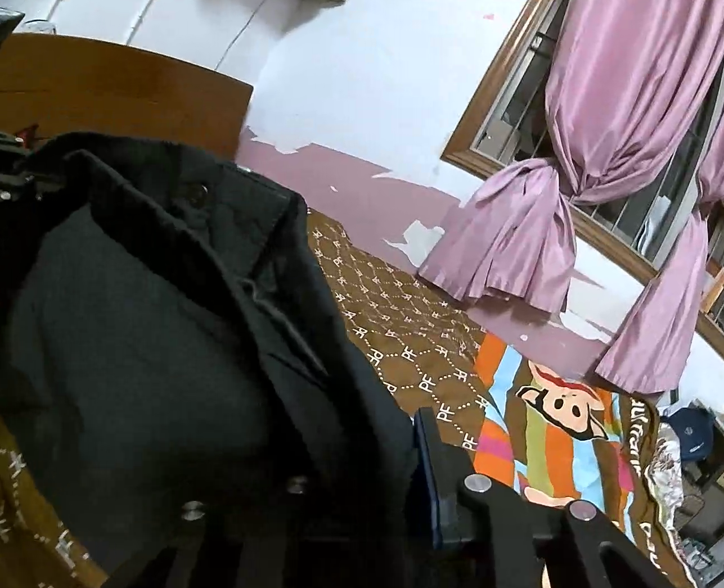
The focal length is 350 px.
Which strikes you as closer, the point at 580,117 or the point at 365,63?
the point at 580,117

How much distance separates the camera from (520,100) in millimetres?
1052

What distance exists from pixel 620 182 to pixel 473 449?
1018mm

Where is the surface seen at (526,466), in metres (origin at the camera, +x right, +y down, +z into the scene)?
(0.328, 0.343, 0.575)

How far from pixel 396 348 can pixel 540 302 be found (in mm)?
662

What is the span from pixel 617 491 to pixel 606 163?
0.997 metres

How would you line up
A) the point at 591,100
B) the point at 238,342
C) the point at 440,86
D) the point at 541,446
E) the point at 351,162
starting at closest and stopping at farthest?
the point at 238,342 → the point at 541,446 → the point at 591,100 → the point at 440,86 → the point at 351,162

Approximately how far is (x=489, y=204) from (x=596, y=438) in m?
0.804

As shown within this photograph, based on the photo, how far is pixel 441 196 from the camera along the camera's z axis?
117.0cm

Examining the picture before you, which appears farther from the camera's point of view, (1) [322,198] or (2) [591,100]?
(1) [322,198]

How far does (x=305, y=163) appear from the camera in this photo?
1.324 metres

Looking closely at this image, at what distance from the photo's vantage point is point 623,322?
3.275ft

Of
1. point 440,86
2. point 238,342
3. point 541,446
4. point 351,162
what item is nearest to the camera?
point 238,342

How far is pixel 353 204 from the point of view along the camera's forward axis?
1.289 meters

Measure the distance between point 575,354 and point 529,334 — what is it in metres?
0.203

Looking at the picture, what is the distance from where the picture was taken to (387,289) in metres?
1.027

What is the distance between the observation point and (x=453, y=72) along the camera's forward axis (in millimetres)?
1048

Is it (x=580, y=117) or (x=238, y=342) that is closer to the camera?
(x=238, y=342)

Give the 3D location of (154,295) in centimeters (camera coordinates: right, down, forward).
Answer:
(-8.0, -0.1, 11.6)

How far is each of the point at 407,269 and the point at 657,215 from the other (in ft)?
3.425

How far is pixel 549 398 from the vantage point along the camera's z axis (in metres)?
0.877

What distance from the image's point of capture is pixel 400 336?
0.691 metres

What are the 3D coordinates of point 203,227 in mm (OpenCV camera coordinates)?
(-64, -28, 128)
